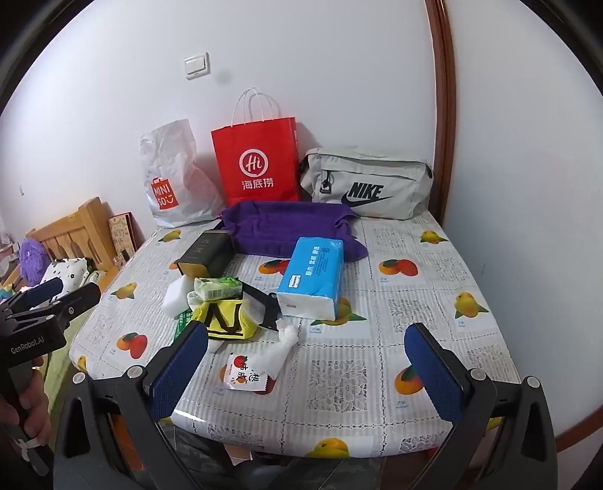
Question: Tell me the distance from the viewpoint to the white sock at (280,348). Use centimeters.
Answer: 30.5cm

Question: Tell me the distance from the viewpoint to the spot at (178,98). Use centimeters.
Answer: 57.5cm

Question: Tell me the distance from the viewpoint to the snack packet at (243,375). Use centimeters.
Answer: 28.4cm

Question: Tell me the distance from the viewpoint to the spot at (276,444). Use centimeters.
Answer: 21.2cm

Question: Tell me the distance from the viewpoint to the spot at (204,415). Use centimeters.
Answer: 23.5cm

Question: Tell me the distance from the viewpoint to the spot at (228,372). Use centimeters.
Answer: 28.7cm

